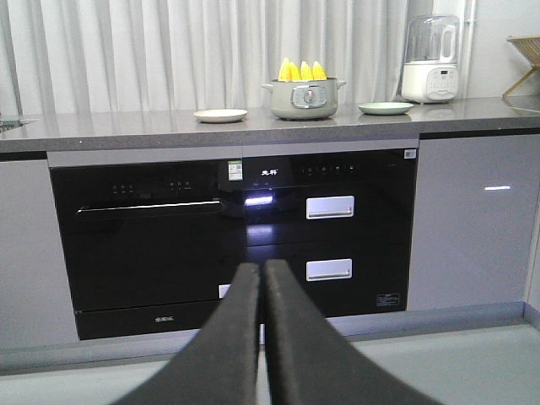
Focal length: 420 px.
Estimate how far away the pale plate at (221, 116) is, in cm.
145.8
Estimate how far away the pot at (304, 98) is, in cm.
145.1
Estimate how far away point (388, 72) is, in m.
1.944
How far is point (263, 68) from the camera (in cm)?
185.4
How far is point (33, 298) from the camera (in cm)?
139.2
